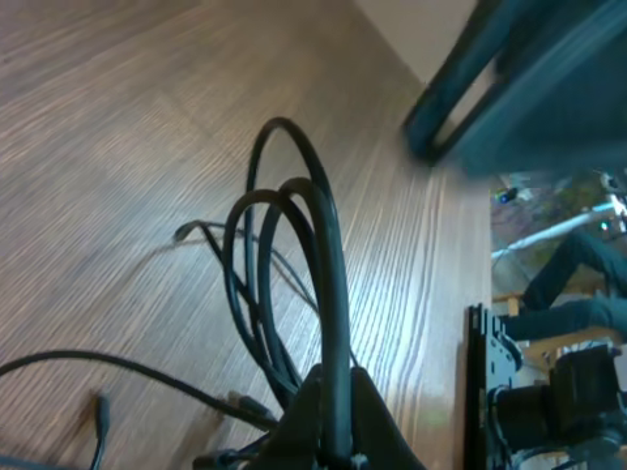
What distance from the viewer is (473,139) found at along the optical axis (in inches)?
4.29

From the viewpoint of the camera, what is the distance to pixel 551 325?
1.47 meters

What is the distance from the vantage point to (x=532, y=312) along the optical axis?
62.23 inches

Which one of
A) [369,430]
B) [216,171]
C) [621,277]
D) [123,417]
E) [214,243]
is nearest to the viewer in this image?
[369,430]

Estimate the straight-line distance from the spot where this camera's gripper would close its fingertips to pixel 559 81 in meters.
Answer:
0.10

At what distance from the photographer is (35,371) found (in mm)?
230

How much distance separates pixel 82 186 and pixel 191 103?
130 mm

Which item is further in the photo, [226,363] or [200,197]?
[200,197]

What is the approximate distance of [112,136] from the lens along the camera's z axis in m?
0.31

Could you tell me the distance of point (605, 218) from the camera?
70.51 inches

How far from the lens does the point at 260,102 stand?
17.21 inches

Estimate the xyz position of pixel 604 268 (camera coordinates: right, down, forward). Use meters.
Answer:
(1.105, 0.127, 1.526)

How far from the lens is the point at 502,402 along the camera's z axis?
0.44 meters

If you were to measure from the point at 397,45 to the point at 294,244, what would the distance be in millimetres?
511

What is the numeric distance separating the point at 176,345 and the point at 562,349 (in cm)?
157.3

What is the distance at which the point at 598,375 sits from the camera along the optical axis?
1.201ft

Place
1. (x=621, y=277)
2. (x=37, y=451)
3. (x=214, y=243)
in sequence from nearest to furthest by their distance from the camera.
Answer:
1. (x=37, y=451)
2. (x=214, y=243)
3. (x=621, y=277)

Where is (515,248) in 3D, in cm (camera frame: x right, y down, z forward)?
(105.2, 7.1, 213.5)

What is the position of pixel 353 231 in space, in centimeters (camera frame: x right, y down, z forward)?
(4.3, -0.3, 45.4)

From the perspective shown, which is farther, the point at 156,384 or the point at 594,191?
the point at 594,191

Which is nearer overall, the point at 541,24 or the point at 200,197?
the point at 541,24

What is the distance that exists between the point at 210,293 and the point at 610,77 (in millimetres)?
271

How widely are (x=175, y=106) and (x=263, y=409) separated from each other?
0.25m

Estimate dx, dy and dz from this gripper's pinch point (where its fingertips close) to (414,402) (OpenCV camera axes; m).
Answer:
(0.095, 0.132, 0.317)

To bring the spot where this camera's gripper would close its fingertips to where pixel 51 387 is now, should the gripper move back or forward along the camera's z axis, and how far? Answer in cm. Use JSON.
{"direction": "forward", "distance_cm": 13.7}

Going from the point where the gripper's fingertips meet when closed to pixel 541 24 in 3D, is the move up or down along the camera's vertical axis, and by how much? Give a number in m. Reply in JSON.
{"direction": "up", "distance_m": 0.088}

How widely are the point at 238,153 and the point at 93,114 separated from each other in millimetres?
118
